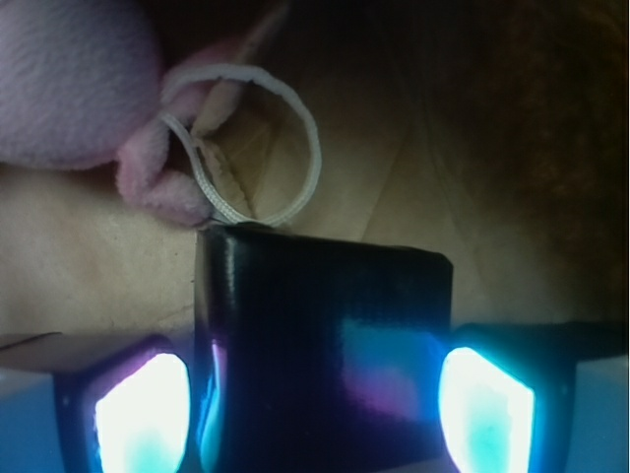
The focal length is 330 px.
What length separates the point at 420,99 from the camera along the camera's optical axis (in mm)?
81

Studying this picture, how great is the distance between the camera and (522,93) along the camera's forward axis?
0.07 meters

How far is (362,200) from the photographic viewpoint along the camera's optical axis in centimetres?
8.0

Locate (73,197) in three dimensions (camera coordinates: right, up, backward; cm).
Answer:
(-5.1, 1.0, -7.1)

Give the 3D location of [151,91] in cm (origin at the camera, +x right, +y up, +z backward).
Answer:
(-2.6, 2.6, -5.5)

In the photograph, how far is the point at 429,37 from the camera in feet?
0.24

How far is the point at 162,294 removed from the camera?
73mm

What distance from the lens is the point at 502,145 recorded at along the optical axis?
7.7 centimetres

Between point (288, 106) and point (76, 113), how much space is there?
0.05 meters

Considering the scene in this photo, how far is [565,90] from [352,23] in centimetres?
5.2

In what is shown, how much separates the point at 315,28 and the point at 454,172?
5.1 centimetres

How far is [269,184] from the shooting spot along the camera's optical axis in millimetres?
76

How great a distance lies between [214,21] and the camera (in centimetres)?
7.6

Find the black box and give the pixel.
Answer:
(325, 314)

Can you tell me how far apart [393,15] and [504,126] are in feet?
0.12
